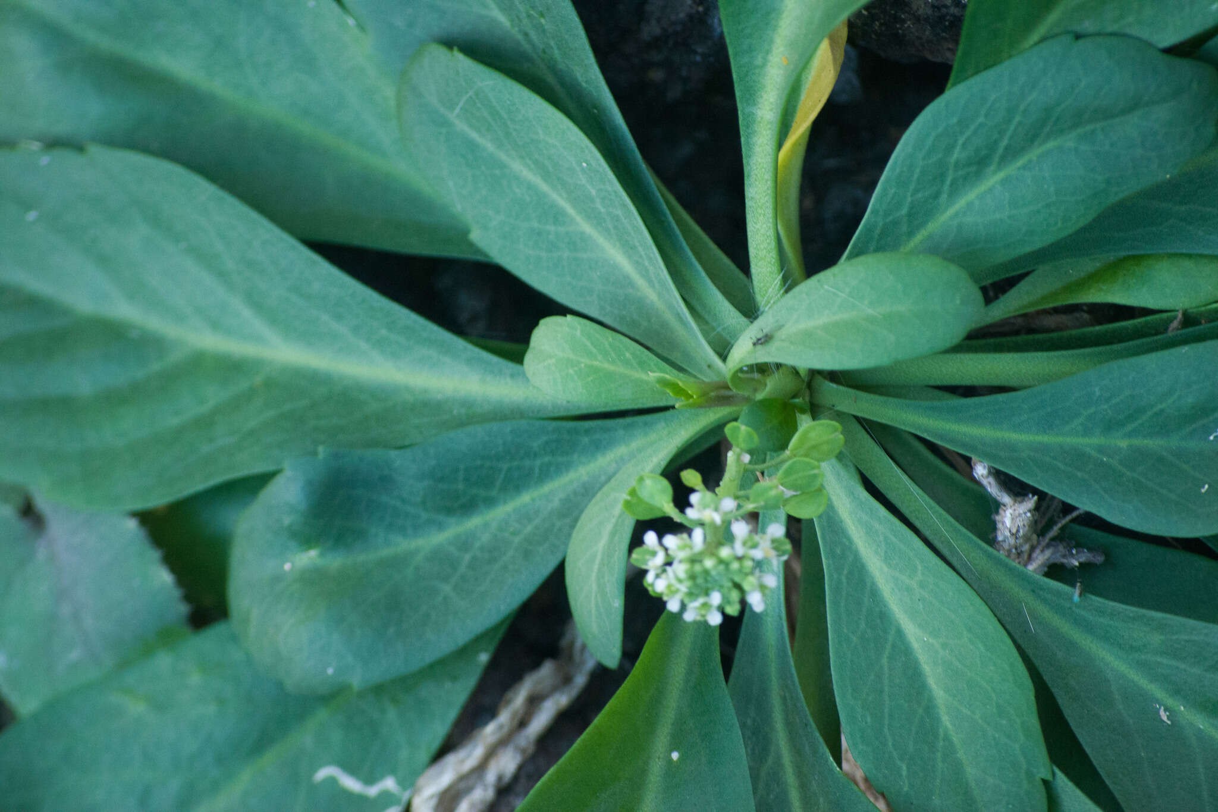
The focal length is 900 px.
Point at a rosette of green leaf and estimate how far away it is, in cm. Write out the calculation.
Location: (416, 542)
Endpoints: (236, 626), (722, 414)
Span in the image = sqrt((722 - 236)^2 + (626 - 414)^2) = 530 px
Physical span ≈ 5.5 cm
Depth = focal length * physical span / span in the image = 900 * 5.5 / 530 = 9.3 cm
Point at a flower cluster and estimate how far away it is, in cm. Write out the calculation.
Location: (712, 565)
Endpoints: (636, 565), (790, 554)
Span in the image = sqrt((790 - 636)^2 + (565 - 554)^2) = 154 px
Physical span ≈ 1.3 cm
Depth = focal length * physical span / span in the image = 900 * 1.3 / 154 = 7.6 cm
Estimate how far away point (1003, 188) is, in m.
0.082
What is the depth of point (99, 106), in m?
0.100
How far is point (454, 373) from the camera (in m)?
0.103
